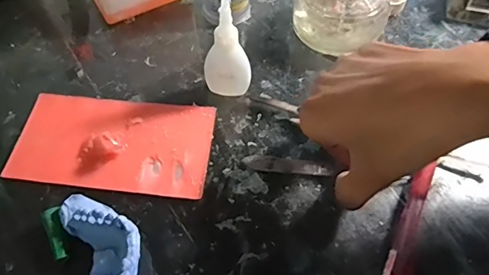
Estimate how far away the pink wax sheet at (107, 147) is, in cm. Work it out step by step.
Opposite edges: (20, 132), (210, 154)
Real size: about 14.2 cm
Size in the image = sqrt((210 - 20)^2 + (154 - 132)^2) = 191 px
Focal length: about 430 px
Distance from the camera = focal length * real size / size in the image = 430 * 14.2 / 191 = 32.0 cm
